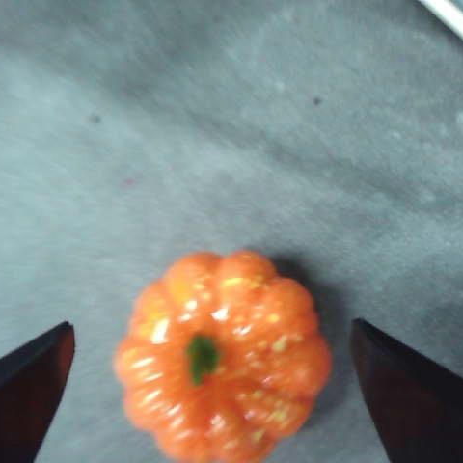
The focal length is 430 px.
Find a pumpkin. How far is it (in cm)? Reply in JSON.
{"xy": [223, 355], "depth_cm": 15.5}
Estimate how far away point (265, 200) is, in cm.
21.9
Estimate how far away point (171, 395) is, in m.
0.154
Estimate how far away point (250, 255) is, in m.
0.172
